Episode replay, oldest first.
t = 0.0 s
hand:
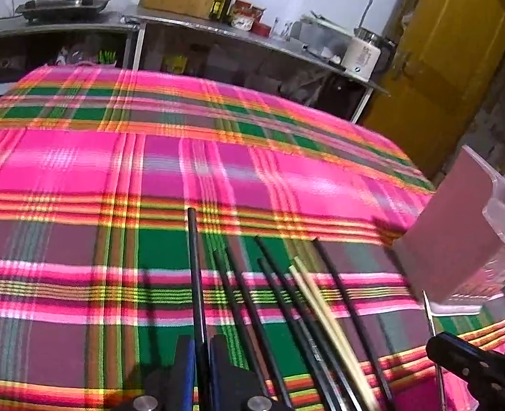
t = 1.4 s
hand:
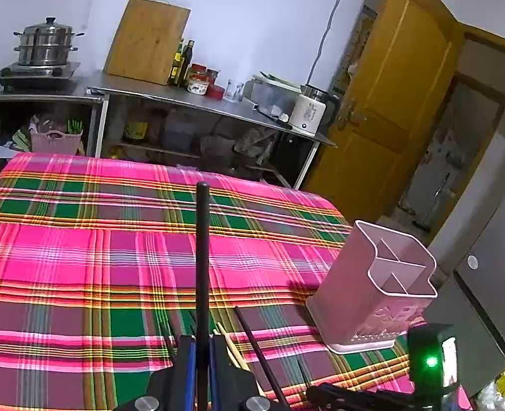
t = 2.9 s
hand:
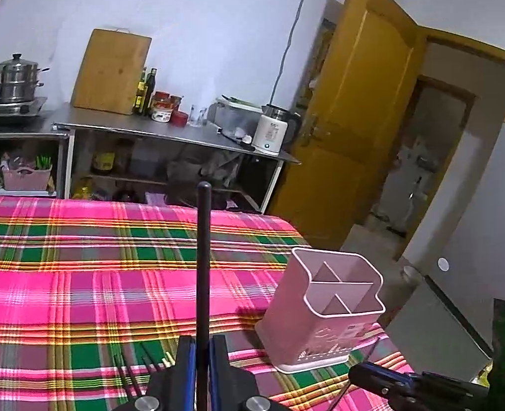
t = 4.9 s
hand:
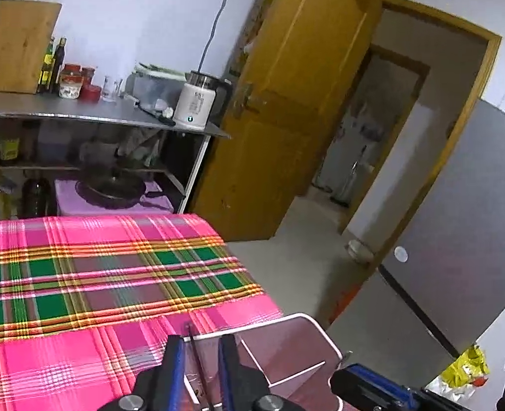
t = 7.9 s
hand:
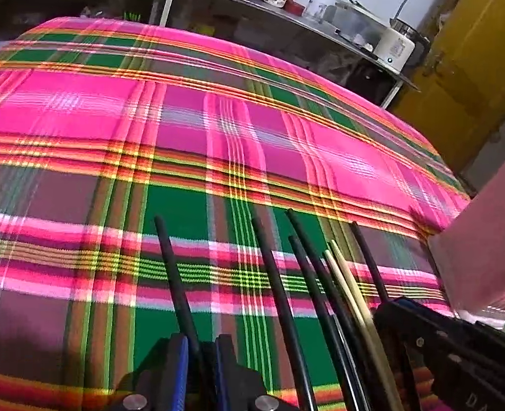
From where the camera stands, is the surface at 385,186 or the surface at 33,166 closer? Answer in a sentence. Comparing the surface at 385,186 and the surface at 33,166, the smaller distance from the camera belongs to the surface at 33,166.
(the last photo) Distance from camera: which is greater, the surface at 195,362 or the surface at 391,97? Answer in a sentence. Of the two, the surface at 195,362 and the surface at 391,97, the farther is the surface at 391,97.
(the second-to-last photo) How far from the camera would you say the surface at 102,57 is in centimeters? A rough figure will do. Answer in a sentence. The surface at 102,57 is at a depth of 124 cm.
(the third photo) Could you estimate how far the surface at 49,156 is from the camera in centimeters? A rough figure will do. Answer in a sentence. From where the picture was taken, the surface at 49,156 is about 107 cm away.
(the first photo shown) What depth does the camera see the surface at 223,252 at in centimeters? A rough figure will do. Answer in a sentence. The z-distance from the camera to the surface at 223,252 is 22 cm.
